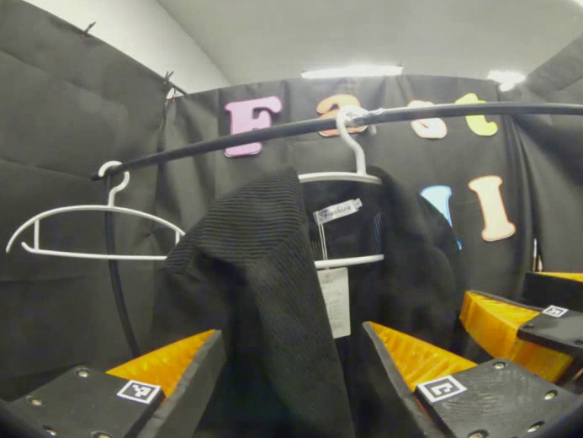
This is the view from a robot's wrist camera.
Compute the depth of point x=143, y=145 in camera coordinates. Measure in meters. 1.161 m
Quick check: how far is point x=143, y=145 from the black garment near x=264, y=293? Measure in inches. 51.1 in
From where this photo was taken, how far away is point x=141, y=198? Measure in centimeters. 114.7 cm
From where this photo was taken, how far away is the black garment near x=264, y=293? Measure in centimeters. 19.3 cm
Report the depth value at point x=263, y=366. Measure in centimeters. 17.7 cm
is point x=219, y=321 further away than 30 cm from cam nope
